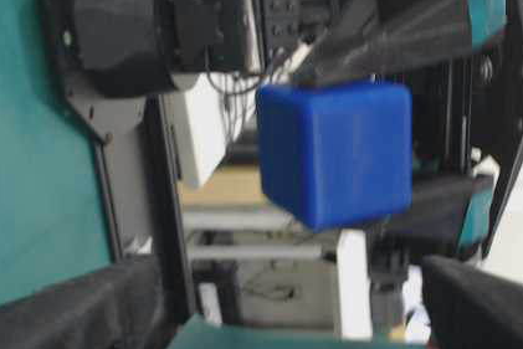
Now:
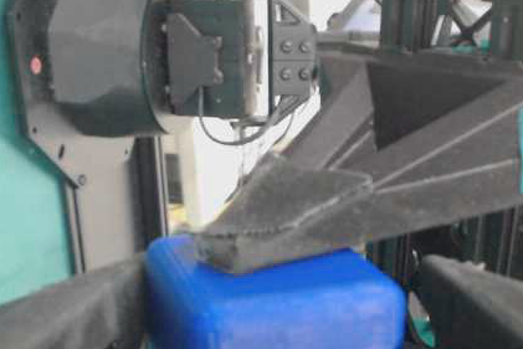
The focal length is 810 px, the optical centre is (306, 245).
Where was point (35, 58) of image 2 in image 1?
[66, 33]
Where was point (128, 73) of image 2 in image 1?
[145, 39]
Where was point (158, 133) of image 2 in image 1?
[172, 91]
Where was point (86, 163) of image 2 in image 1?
[111, 122]
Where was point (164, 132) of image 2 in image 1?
[177, 89]
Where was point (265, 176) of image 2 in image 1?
[320, 40]
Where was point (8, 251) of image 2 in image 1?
[55, 200]
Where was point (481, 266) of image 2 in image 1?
[457, 112]
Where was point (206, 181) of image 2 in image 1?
[203, 146]
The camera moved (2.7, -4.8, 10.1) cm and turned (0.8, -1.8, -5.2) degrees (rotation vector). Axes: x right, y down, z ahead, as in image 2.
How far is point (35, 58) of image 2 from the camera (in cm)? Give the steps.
In image 1: (66, 33)
Lens distortion: small
Without the rotation = (66, 33) rotated by (-0.8, 1.8, 5.2) degrees = (114, 27)
Parallax in x = 114 − 35 = 79 px
Pixels from centre = 114 − 306 = -192 px
Depth = (focal length × move right − pixels from centre × move ahead) / parallax = (810 × 2.7 − (-192) × 10.1) / 79 = (2187 − (-1939.2)) / 79 = 4126.2 / 79 = 52.2 cm
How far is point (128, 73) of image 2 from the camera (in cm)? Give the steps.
In image 1: (145, 39)
Lens distortion: small
Without the rotation = (145, 39) rotated by (-0.8, 1.8, 5.2) degrees = (190, 40)
Parallax in x = 190 − 128 = 62 px
Pixels from centre = 190 − 306 = -116 px
Depth = (focal length × move right − pixels from centre × move ahead) / parallax = (810 × 2.7 − (-116) × 10.1) / 62 = (2187 − (-1171.6)) / 62 = 3358.6 / 62 = 54.2 cm
